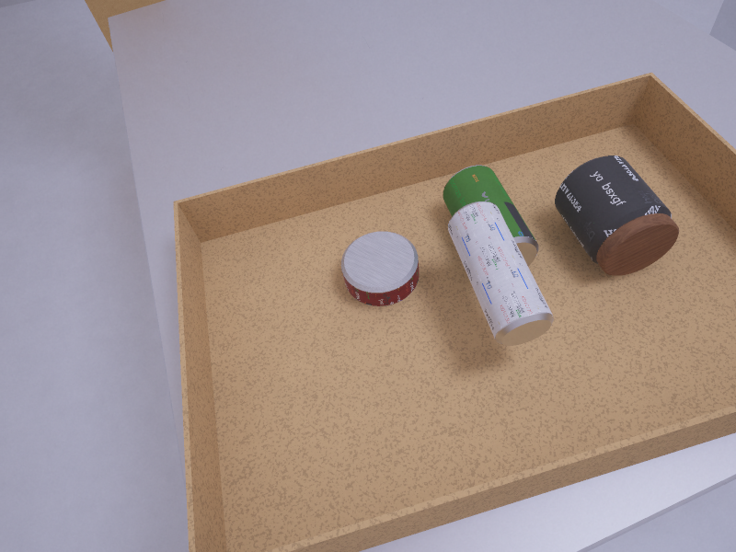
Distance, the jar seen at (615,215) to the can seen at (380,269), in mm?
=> 240
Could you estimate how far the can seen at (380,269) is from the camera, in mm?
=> 563
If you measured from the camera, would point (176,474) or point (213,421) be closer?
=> point (213,421)
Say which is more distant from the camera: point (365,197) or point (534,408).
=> point (365,197)
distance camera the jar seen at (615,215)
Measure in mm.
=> 511
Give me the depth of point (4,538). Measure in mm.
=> 1126
